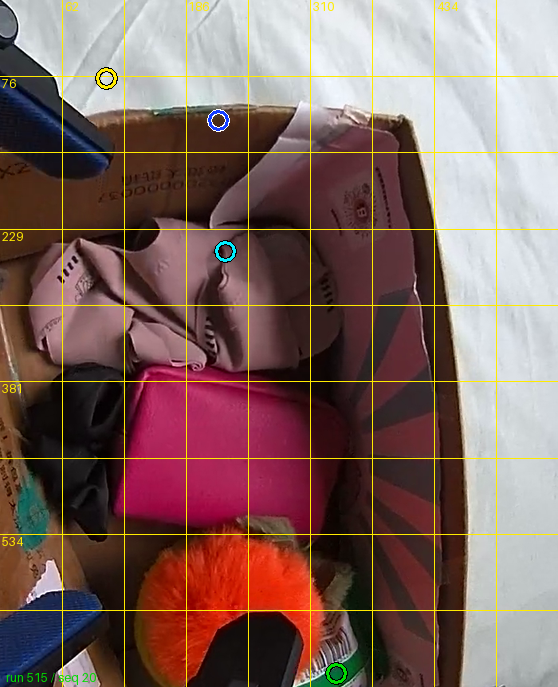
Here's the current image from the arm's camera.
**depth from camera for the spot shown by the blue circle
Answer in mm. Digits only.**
144

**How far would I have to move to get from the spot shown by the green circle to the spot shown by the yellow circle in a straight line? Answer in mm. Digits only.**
314

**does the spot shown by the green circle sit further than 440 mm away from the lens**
No.

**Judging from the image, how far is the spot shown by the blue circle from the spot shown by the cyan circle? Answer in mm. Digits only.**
72

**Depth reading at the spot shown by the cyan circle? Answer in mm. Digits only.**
208

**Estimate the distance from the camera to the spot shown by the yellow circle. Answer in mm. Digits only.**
220

